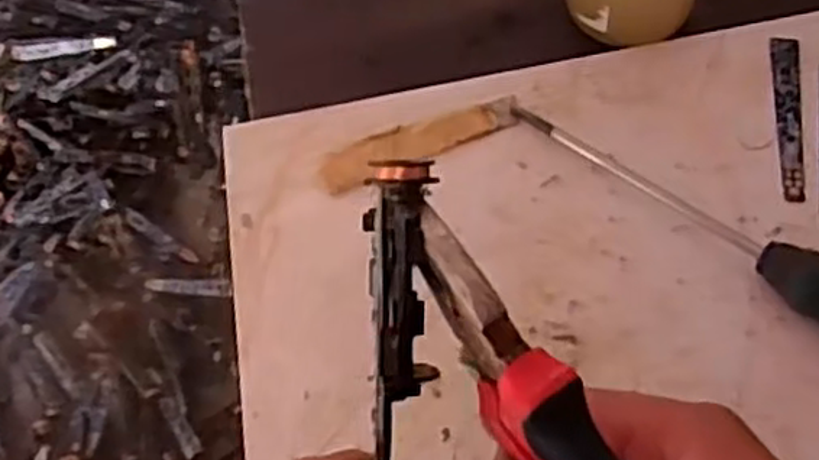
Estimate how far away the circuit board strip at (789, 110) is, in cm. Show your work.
Edge pixels: (783, 38), (791, 203)
Actual size ≈ 8.5 cm
Size in pixels = √((791 - 783)² + (203 - 38)²) = 165 px
Focal length ≈ 960 px
Distance = focal length × actual size / size in pixels = 960 × 8.5 / 165 = 49.5 cm
